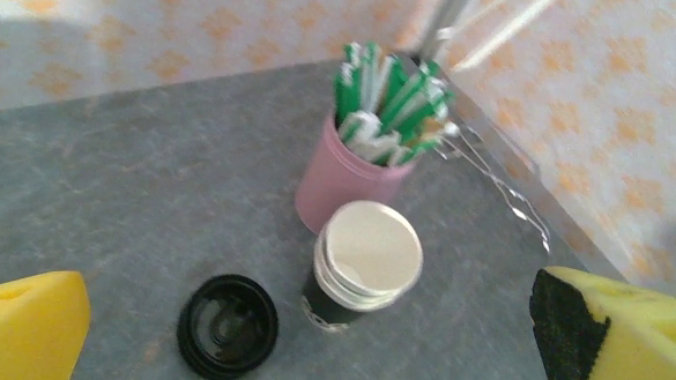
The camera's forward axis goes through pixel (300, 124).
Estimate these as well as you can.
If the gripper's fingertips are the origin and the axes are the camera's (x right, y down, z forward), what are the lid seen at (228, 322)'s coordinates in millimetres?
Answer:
(-71, 155, 340)
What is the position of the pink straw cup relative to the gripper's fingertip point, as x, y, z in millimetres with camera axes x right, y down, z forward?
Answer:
(38, 22, 383)
